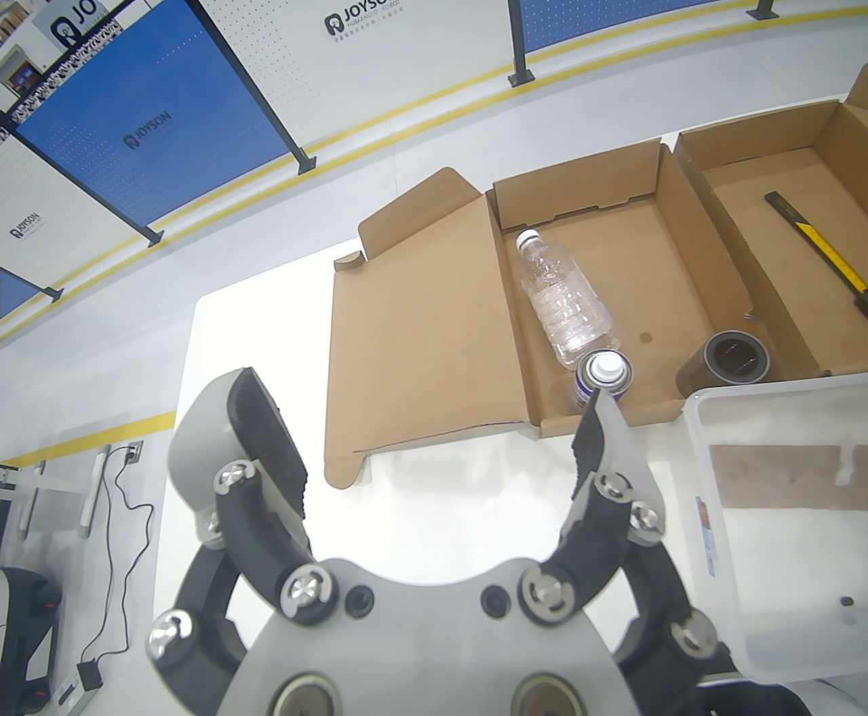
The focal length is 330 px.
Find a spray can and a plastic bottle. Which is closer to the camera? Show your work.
Spray can: at (604, 369), depth ≈ 26.0 cm
Plastic bottle: at (574, 316), depth ≈ 33.7 cm
Comparison: 26.0 < 33.7
Closer: spray can
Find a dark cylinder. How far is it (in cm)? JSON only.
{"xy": [730, 356], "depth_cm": 27.4}
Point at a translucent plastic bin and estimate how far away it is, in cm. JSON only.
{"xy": [770, 466], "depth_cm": 28.4}
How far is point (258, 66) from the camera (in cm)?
170.1
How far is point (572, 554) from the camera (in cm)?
6.8
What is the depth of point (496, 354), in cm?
34.3
